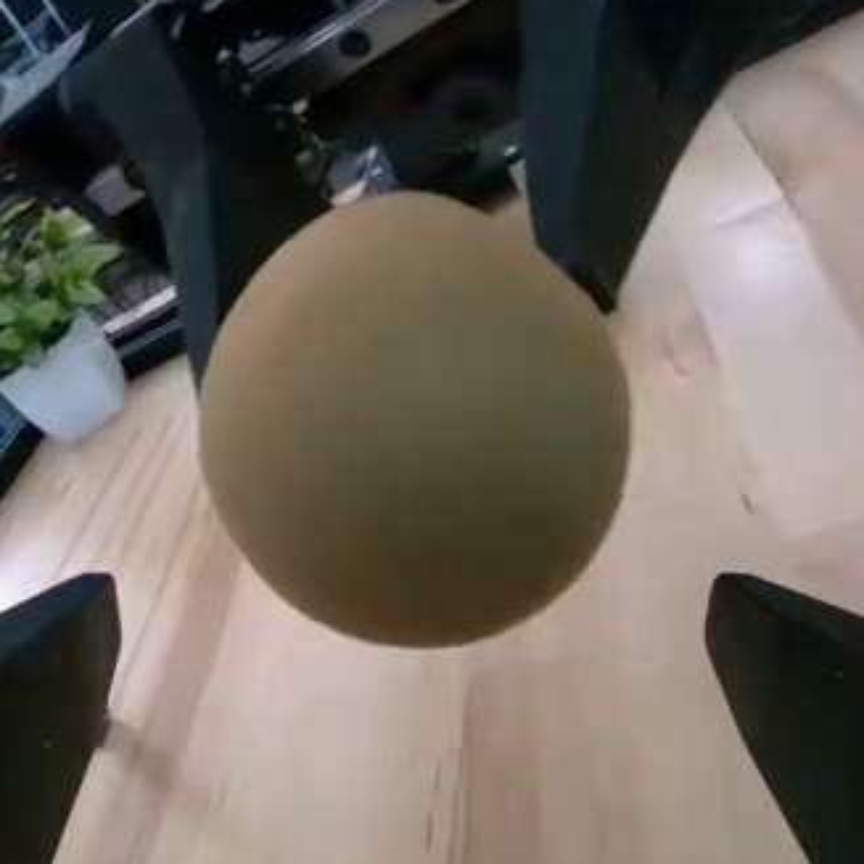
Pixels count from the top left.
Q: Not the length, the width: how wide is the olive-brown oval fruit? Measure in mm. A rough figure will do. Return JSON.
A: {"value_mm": 45}
